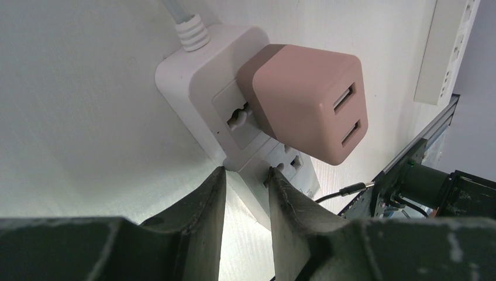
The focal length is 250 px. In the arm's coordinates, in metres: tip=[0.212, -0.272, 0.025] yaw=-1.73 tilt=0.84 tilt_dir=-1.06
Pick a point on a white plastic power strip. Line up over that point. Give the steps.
White plastic power strip: pixel (455, 20)
Spot straight below the gripper: (246, 171)
Gap right in the image: about 0.340 m
Gap up in the image: about 0.091 m
Image right, in the arm's axes = (cos(yaw), sin(yaw)) = (cos(-1.73), sin(-1.73)) = (-0.159, -0.987)
Image up, in the arm's axes = (-sin(yaw), cos(yaw)) = (0.987, -0.159)
Move = gap right * image right + gap up * image up = 0.340 * (-0.159, -0.987) + 0.091 * (0.987, -0.159) = (0.036, -0.350) m
New position = tip + move = (0.212, -0.272) + (0.036, -0.350) = (0.248, -0.622) m
Length of the move = sqrt(0.036^2 + (-0.350)^2) = 0.352 m
Lined up to begin with (within 0.02 m)? 0.352 >= 0.02, so no
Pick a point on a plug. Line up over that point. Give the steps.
Plug: pixel (300, 82)
Spot straight below the gripper: (246, 171)
Gap right in the image: about -0.015 m (as if seen from straight overhead; perspective puts the point's pixel right of the landing spot)
Gap up in the image: about 0.059 m
Image right, in the arm's axes = (cos(yaw), sin(yaw)) = (cos(-1.73), sin(-1.73)) = (-0.159, -0.987)
Image up, in the arm's axes = (-sin(yaw), cos(yaw)) = (0.987, -0.159)
Move = gap right * image right + gap up * image up = -0.015 * (-0.159, -0.987) + 0.059 * (0.987, -0.159) = (0.061, 0.005) m
New position = tip + move = (0.212, -0.272) + (0.061, 0.005) = (0.273, -0.267) m
Length of the move = sqrt(0.061^2 + 0.005^2) = 0.061 m
Lined up to begin with (within 0.02 m)? 0.061 >= 0.02, so no
